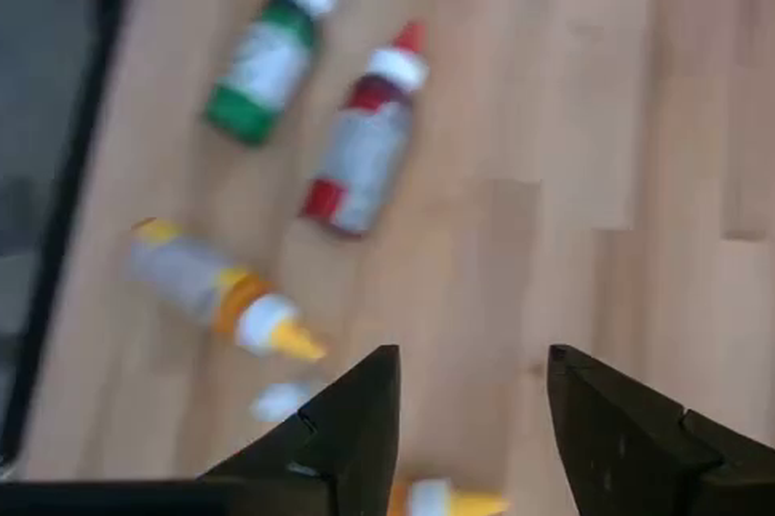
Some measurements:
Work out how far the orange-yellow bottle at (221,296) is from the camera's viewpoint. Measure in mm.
253mm.
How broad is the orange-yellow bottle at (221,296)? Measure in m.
0.033m.
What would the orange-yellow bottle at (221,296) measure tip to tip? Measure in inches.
4.5in.
